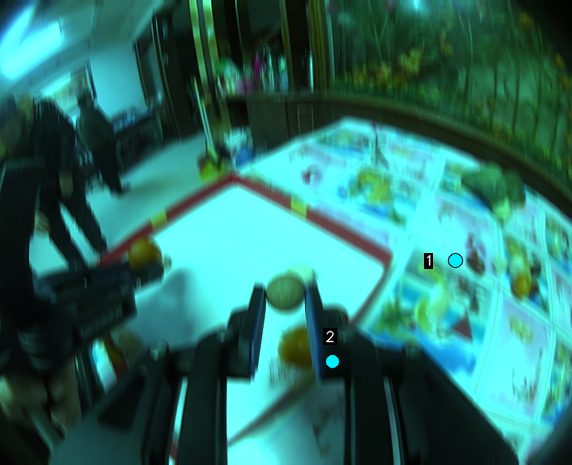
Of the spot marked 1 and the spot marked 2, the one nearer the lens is the spot marked 2.
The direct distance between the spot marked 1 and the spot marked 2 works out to 8.9 in.
